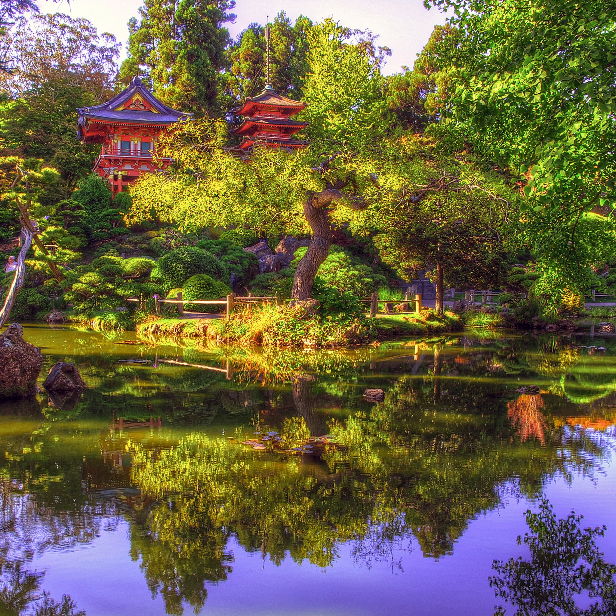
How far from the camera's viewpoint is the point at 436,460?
529 centimetres

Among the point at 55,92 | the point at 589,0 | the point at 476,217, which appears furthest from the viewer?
the point at 55,92

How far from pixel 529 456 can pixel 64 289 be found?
1663cm

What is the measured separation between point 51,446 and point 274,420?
2.44m

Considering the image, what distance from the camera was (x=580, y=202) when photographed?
17.7 feet

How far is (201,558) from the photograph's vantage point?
349 cm

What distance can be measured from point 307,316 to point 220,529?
1081cm

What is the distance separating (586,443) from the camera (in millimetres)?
5957

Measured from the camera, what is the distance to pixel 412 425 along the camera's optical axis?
21.6 feet

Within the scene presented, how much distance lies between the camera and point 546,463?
5277 millimetres

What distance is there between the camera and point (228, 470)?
16.3 ft

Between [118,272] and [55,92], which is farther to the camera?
[55,92]

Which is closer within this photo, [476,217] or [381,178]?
[381,178]

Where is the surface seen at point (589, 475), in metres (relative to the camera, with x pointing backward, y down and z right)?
(-5.02, 1.51, 2.53)

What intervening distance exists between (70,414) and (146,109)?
25.3m

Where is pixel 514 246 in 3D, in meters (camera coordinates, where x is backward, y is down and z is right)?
(-15.77, -1.75, 5.85)

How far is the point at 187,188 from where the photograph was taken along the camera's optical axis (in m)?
14.6

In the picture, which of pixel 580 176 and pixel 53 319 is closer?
pixel 580 176

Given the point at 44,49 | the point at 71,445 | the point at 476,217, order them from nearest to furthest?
1. the point at 71,445
2. the point at 476,217
3. the point at 44,49

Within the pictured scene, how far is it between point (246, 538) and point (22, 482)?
2123 millimetres

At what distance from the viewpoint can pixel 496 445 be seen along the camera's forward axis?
580 cm

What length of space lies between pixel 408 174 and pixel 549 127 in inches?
352

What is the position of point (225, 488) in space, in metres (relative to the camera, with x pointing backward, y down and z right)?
(-4.56, 1.47, -0.68)
